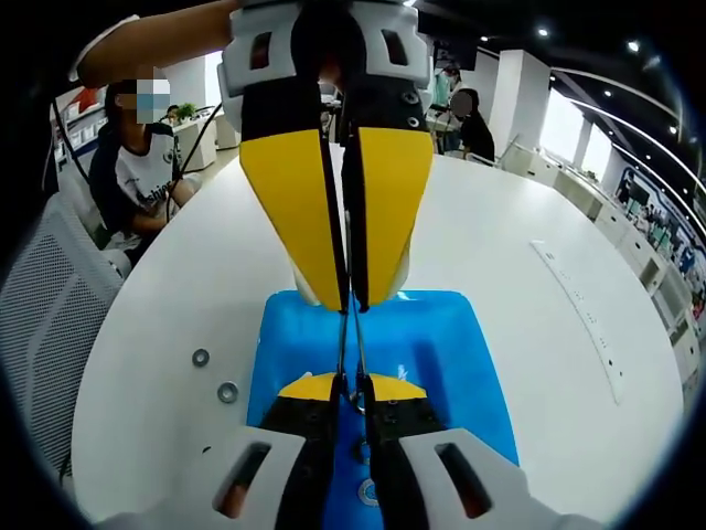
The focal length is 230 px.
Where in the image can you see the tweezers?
(343, 338)

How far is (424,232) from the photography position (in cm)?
28.3

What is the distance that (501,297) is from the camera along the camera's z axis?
21.0 centimetres

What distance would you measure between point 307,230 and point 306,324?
9.5cm

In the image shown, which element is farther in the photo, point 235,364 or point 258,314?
point 258,314

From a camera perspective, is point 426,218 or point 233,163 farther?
point 233,163

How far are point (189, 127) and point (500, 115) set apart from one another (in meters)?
4.788

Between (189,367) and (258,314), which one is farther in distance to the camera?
(258,314)

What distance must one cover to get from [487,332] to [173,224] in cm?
41.1

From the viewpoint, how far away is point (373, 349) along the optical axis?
15.8 cm

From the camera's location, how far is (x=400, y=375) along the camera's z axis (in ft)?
0.478

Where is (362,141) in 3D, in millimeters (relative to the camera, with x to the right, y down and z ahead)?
(2, -32, 52)

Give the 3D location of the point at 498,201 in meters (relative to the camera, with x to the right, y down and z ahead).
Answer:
(0.296, -0.142, 0.406)

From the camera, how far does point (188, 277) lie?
7.66 inches

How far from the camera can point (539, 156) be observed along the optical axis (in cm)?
207.9

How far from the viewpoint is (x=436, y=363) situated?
0.148 metres

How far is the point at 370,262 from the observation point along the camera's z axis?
5.8 centimetres

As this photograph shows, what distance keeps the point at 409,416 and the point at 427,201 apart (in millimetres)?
340
